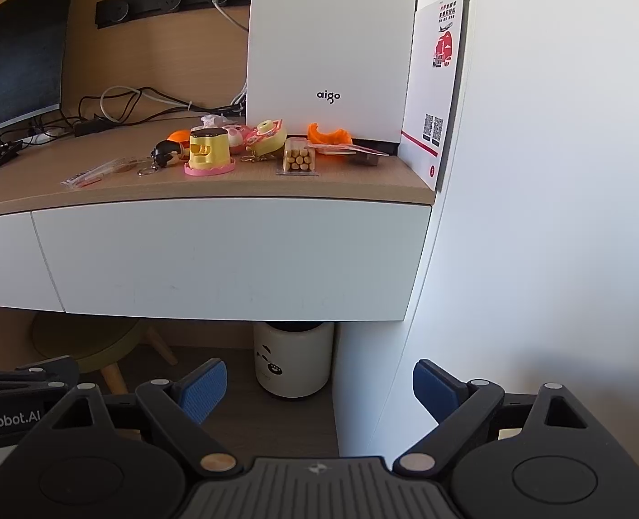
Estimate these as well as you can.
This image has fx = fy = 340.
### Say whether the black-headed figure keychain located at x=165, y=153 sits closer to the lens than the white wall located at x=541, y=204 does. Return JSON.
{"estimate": false}

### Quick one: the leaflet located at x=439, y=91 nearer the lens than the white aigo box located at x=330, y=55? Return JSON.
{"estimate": true}

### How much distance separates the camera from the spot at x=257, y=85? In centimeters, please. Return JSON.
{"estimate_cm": 42.4}

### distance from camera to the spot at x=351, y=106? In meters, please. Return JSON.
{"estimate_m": 0.433}

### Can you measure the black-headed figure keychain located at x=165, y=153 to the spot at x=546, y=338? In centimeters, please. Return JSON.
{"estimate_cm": 40.8}

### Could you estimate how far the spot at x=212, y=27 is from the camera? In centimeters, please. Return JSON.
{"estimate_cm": 64.0}

